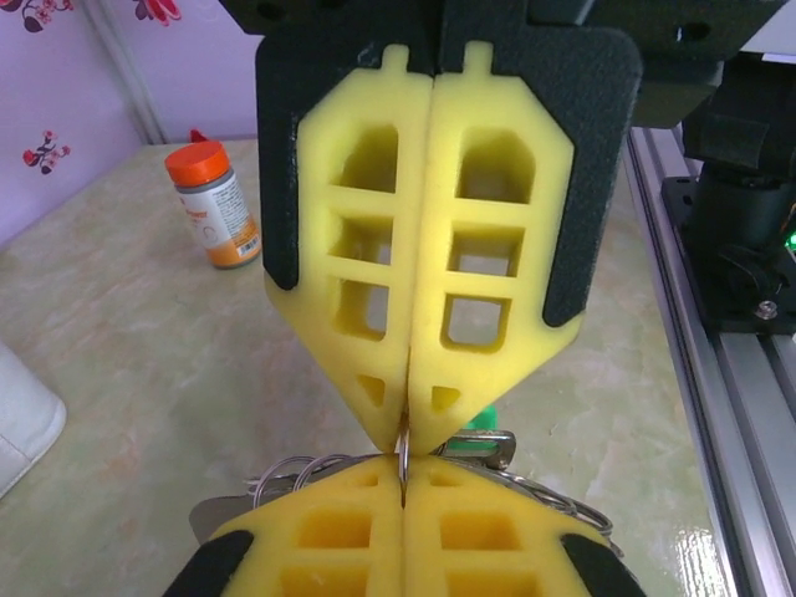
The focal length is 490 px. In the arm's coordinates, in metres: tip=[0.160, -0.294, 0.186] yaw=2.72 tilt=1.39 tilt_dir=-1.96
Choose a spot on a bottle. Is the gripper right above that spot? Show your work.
Bottle: pixel (200, 171)
Spot straight below the gripper: (403, 450)
Error right in the image ≈ -0.186 m
Error up in the image ≈ 0.327 m
Image right, in the arm's axes = (cos(yaw), sin(yaw)) = (cos(2.72), sin(2.72)) = (-0.912, 0.409)
Image up, in the arm's axes = (-sin(yaw), cos(yaw)) = (-0.409, -0.912)
Move = error right × image right + error up × image up = -0.186 × (-0.912, 0.409) + 0.327 × (-0.409, -0.912) = (0.036, -0.374) m
Target = tip + move = (0.160, -0.294) + (0.036, -0.374) = (0.196, -0.668) m
Length of the move = √(0.036² + (-0.374)²) = 0.376 m
Lined up (within 0.02 m)? 0.376 ≥ 0.02, so no
